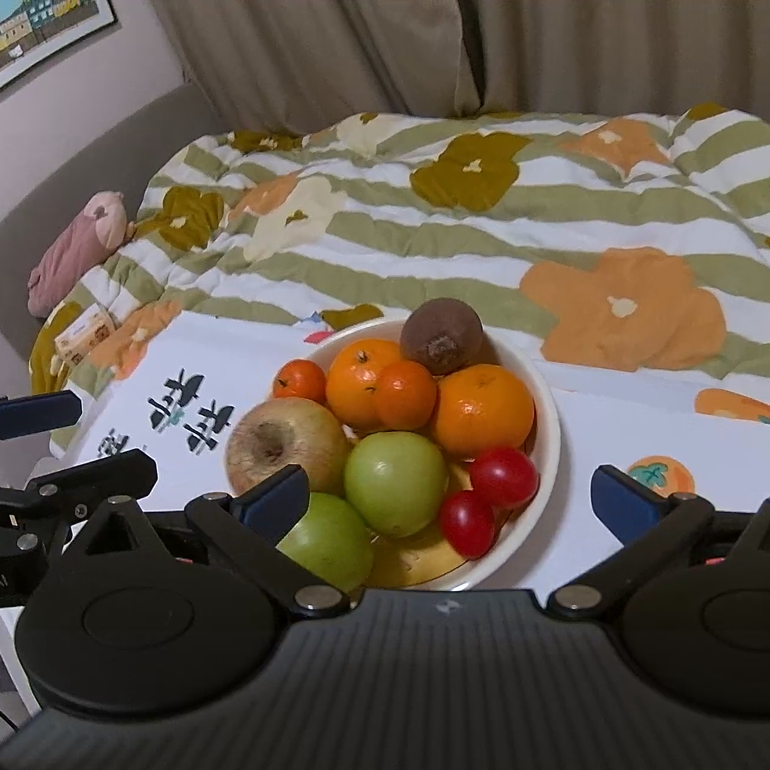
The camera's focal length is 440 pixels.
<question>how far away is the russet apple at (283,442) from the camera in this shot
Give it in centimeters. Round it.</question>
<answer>22 cm.</answer>
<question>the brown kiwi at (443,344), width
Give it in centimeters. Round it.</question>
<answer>5 cm.</answer>
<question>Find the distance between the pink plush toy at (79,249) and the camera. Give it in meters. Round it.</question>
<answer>0.83 m.</answer>
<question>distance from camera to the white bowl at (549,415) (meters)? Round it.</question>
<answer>0.23 m.</answer>
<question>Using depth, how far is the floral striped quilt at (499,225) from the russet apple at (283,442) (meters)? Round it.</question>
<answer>0.60 m.</answer>
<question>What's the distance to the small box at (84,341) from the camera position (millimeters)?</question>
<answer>740 mm.</answer>
